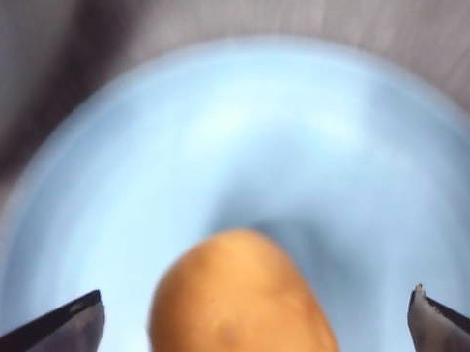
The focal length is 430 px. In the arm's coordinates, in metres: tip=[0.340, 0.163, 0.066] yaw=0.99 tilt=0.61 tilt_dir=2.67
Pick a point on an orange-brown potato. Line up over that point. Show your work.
Orange-brown potato: pixel (245, 347)
Spot straight below the gripper: (257, 302)
Error right in the image ~ -0.003 m
Error up in the image ~ -0.013 m
Image right, in the arm's axes = (cos(yaw), sin(yaw)) = (cos(0.99), sin(0.99)) = (0.549, 0.836)
Image up, in the arm's axes = (-sin(yaw), cos(yaw)) = (-0.836, 0.549)
Move = error right * image right + error up * image up = -0.003 * (0.549, 0.836) + (-0.013) * (-0.836, 0.549) = (0.009, -0.010) m
Target = tip + move = (0.340, 0.163) + (0.009, -0.010) = (0.349, 0.153) m
Length of the move = sqrt(0.009**2 + (-0.010)**2) = 0.013 m
Lined up to begin with (within 0.02 m)? 0.013 < 0.02, so yes
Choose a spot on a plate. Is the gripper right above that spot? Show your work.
Plate: pixel (309, 142)
Spot straight below the gripper: (257, 302)
Error right in the image ~ 0.018 m
Error up in the image ~ 0.071 m
Image right, in the arm's axes = (cos(yaw), sin(yaw)) = (cos(0.99), sin(0.99)) = (0.549, 0.836)
Image up, in the arm's axes = (-sin(yaw), cos(yaw)) = (-0.836, 0.549)
Move = error right * image right + error up * image up = 0.018 * (0.549, 0.836) + 0.071 * (-0.836, 0.549) = (-0.049, 0.054) m
Target = tip + move = (0.340, 0.163) + (-0.049, 0.054) = (0.291, 0.217) m
Length of the move = sqrt((-0.049)**2 + 0.054**2) = 0.073 m
Lined up (within 0.02 m)? 0.073 >= 0.02, so no
